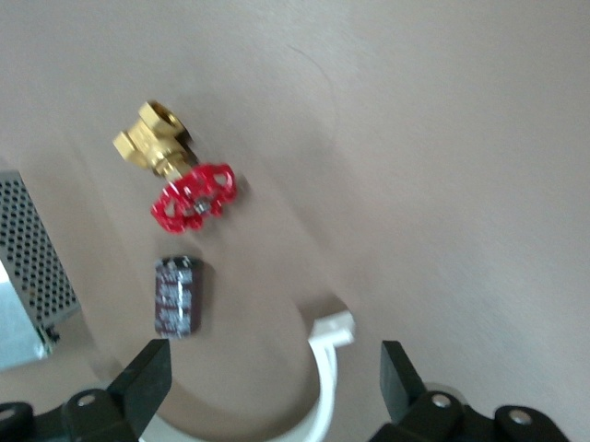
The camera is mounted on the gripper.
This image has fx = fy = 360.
<question>If the red handwheel were slid straight up to the top edge of the photo, would it still be in the left half?</question>
<answer>yes</answer>
<question>Mirror this picture across its horizontal midline: is the dark capacitor now left or right of centre?</question>
<answer>left</answer>
<question>Suppose the dark capacitor and a cup placed at the exact middle of the image trade positions. Which way does the dark capacitor travel, right or left?</question>
<answer>right</answer>
<question>If the goal is to get the red handwheel farther from the photo's vertical midline, should I tap its left or right side?</question>
<answer>right</answer>
